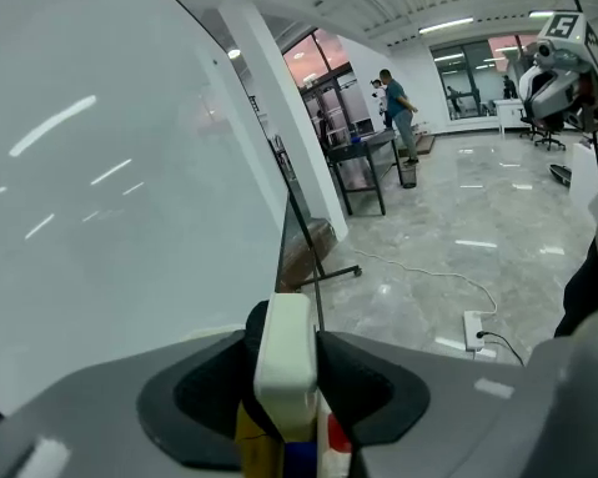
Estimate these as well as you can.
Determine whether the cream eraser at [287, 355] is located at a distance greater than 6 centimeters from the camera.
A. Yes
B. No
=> A.
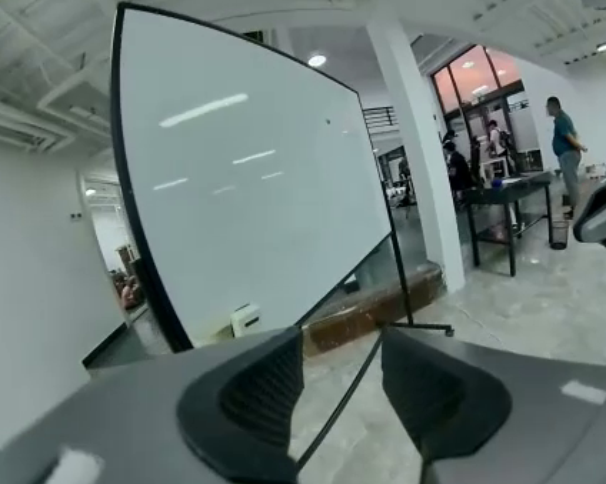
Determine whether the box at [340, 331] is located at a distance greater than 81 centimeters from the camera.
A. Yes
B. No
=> A.
